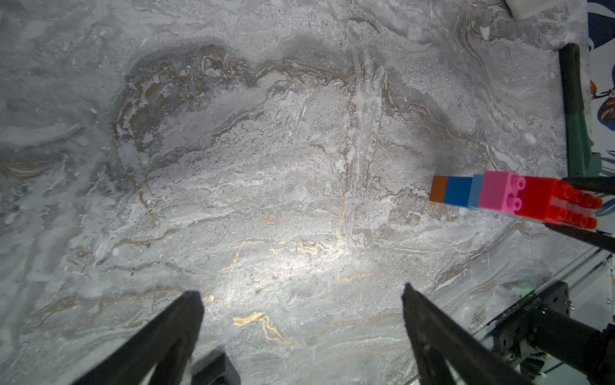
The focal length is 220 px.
To line the gripper up with the pink block, it needs to move 17.0cm to the right.
In the gripper's frame, the pink block sits relative to its pointing line, up or down, at 0.5cm up.
The gripper's remaining advance to be level with the pink block is 10.0cm.
